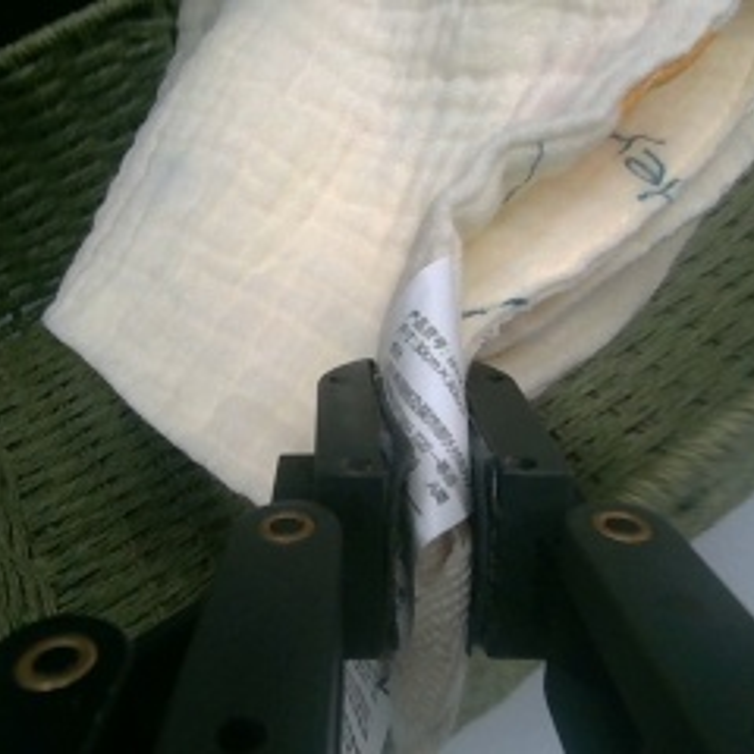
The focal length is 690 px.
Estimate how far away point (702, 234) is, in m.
0.295
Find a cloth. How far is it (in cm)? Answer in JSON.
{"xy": [422, 174], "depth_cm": 14.6}
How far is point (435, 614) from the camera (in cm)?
8.4
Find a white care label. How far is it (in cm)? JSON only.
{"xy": [419, 340], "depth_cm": 9.4}
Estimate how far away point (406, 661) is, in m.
0.087
